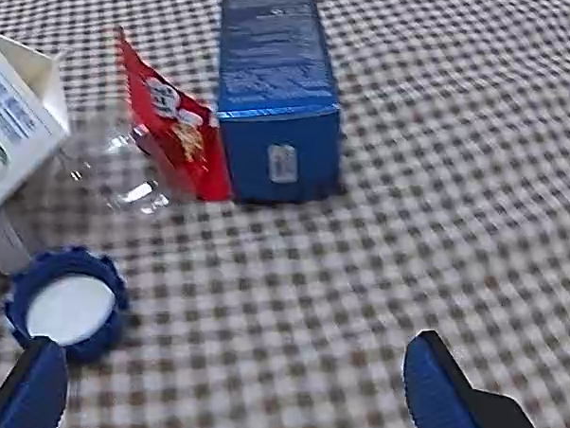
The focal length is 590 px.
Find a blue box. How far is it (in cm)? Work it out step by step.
Pixel: (276, 108)
Edges: (218, 96), (337, 96)
Apparent size = 337 - 218 = 119 px
True size ≈ 5.8 cm
Distance from the camera = focal length * true size / apparent size = 590 * 5.8 / 119 = 28.8 cm
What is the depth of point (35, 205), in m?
0.301
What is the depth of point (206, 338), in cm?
24.0
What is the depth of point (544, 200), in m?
0.278
